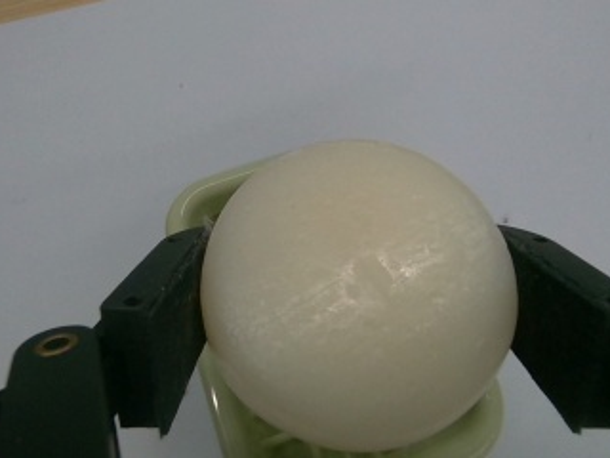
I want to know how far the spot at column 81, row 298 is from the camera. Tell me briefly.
Roughly 17.3 cm.
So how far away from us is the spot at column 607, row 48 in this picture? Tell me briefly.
Close to 22.9 cm.
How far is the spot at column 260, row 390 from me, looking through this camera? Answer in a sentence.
The spot at column 260, row 390 sits about 7.3 cm away.
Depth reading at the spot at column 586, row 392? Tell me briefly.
Depth: 7.0 cm.
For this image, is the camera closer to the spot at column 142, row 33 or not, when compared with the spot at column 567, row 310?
no
